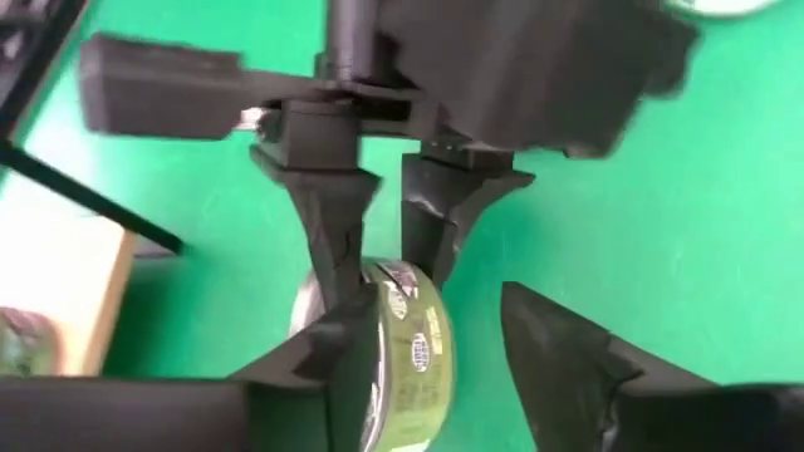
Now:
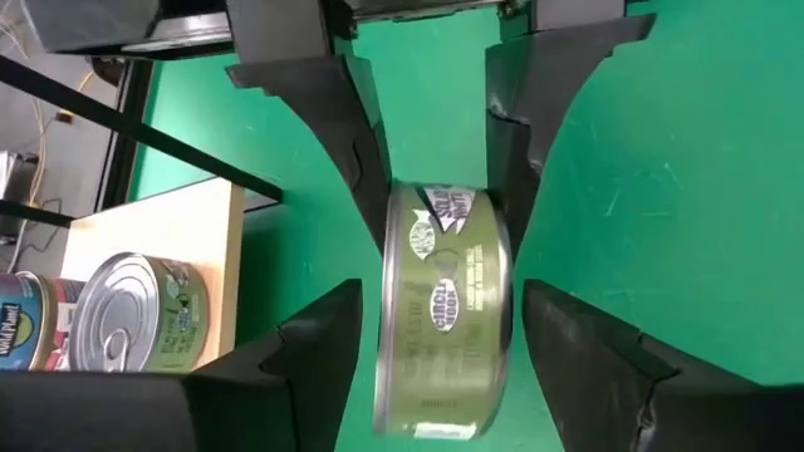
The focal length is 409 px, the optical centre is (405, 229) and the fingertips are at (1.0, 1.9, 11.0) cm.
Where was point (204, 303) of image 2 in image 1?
[51, 367]
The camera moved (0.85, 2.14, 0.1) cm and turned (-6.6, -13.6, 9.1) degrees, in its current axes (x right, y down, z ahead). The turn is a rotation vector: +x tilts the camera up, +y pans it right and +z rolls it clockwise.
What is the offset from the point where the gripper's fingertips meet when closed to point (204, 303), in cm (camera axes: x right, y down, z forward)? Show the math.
In image 1: (51, 367)
Lens distortion: small
Corrected for the turn = (51, 367) rotated by (6.6, 13.6, -9.1) degrees = (219, 338)
Shift in y = 338 - 303 = 35 px
Pixels from centre = 338 - 229 = 109 px
Depth = (focal length * move down - pixels from centre * move ahead) / shift = (409 * 2.14 - 109 * 0.1) / 35 = (875.26 - 10.9) / 35 = 864.36 / 35 = 24.7 cm
Right of the camera ≈ -12.3 cm
Down from the camera ≈ 4.5 cm
From the fingertips = (right, down, depth) - fingertips = (-12.3, 4.5, 24.7) - (1.0, 1.9, 11.0) = (-13.3, 2.6, 13.7) cm
Would the fingertips close on that exact spot? no
